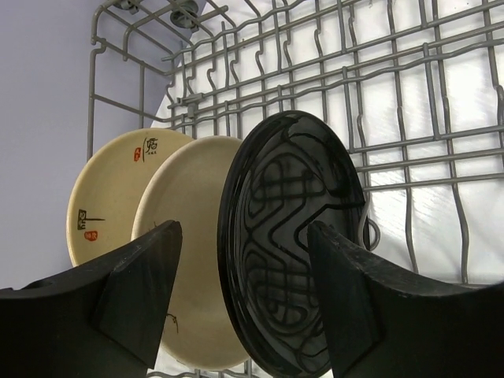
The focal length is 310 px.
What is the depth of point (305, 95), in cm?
27.2
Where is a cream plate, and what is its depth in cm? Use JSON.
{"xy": [111, 184], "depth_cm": 21.5}
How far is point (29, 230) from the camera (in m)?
0.347
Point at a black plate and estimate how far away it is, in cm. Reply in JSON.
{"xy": [293, 177], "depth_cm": 16.7}
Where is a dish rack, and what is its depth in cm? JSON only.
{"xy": [392, 72], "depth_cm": 23.6}
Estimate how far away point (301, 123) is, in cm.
16.6
